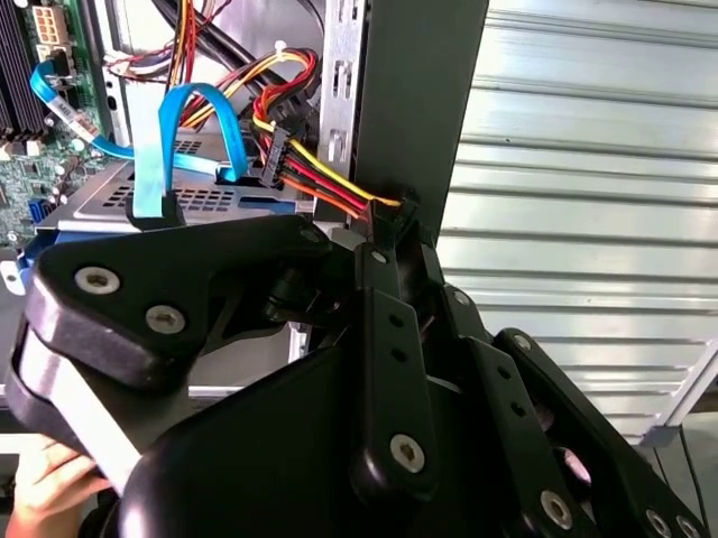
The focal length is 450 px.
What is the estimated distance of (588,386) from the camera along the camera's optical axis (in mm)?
500

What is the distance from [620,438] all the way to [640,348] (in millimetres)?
456

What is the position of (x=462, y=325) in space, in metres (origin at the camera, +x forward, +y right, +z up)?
(0.114, 0.027, -0.015)

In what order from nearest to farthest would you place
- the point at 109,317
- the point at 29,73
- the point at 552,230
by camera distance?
the point at 109,317, the point at 29,73, the point at 552,230

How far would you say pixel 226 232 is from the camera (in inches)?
3.89

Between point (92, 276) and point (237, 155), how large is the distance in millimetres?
152

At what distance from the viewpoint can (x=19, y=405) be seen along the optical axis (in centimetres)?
7.9

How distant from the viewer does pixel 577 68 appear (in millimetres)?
312

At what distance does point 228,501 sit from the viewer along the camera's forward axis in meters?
0.055

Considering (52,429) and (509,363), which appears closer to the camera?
(52,429)

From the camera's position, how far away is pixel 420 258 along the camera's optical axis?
14.2cm

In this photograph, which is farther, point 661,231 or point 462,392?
point 661,231

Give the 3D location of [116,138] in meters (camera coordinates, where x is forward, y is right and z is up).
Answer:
(0.301, -0.165, 0.088)

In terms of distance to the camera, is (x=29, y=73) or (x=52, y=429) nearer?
(x=52, y=429)

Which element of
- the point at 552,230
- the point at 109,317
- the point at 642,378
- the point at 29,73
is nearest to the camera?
the point at 109,317

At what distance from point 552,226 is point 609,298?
0.374 feet

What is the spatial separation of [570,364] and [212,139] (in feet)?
1.390

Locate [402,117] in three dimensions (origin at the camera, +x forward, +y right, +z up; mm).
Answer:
(149, 15, 50)

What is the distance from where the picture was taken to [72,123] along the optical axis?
0.240 m

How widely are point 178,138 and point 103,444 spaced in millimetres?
253

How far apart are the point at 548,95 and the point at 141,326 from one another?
334mm

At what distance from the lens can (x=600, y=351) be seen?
18.59 inches

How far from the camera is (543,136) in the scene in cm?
33.8
